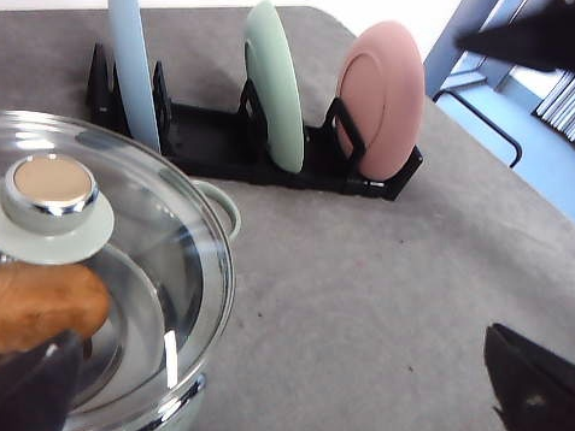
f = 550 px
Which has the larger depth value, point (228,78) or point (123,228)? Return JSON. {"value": "point (228,78)"}
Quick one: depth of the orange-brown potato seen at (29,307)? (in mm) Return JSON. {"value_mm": 352}
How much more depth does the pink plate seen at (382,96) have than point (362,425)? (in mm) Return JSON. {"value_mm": 161}
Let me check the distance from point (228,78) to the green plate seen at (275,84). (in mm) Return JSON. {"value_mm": 271}
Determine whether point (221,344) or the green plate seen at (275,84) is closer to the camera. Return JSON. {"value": "point (221,344)"}
